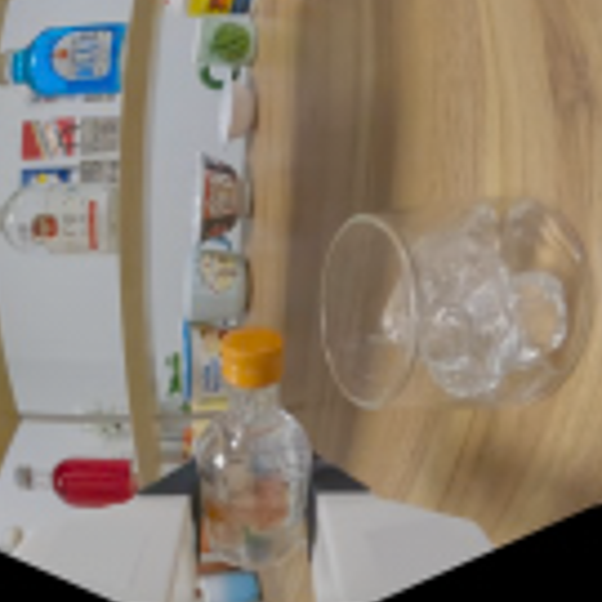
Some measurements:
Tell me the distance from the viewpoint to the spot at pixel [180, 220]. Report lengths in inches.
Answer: Around 74.9 in.
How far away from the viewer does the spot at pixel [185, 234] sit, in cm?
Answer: Roughly 193.1 cm.
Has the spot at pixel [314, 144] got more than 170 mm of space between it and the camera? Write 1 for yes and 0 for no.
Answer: 1
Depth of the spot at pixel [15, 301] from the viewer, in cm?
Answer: 171.0 cm.
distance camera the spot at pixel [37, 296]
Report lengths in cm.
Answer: Close to 175.0 cm.
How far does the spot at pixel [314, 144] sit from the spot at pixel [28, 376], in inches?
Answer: Best guess: 80.1 in.
